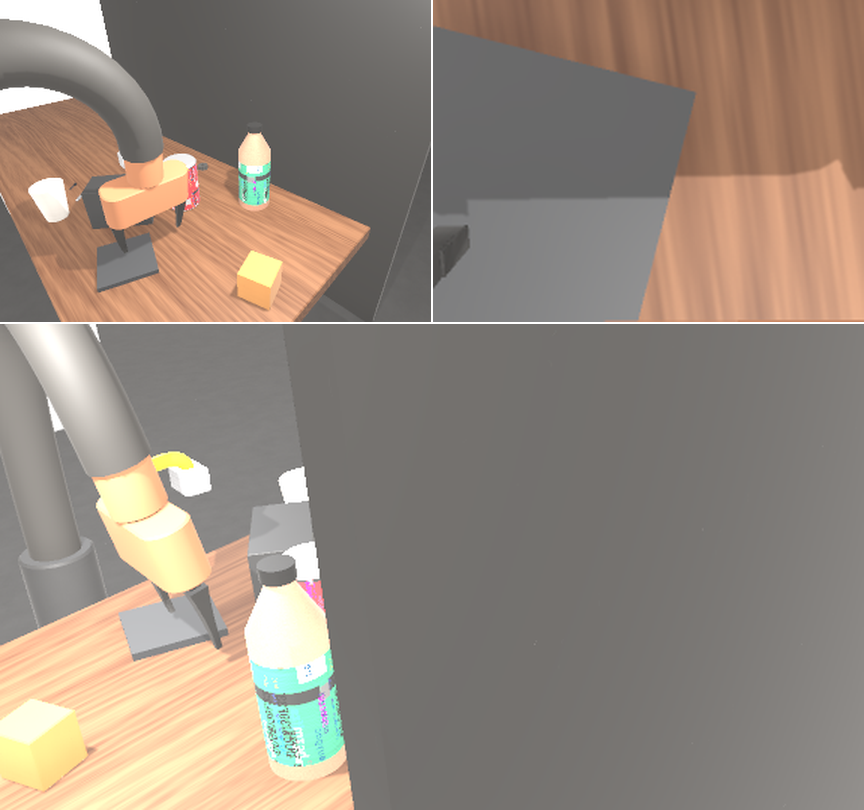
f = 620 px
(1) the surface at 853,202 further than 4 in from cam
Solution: Yes.
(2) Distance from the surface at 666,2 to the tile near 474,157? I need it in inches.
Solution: 2.5 in.
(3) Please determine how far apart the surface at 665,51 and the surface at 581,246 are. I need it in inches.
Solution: 2.2 in.
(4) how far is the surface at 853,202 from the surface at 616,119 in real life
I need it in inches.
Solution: 2.6 in.
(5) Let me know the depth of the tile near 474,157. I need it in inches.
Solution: 6.2 in.
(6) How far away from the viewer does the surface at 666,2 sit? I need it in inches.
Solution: 6.4 in.
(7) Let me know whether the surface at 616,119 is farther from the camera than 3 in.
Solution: Yes.
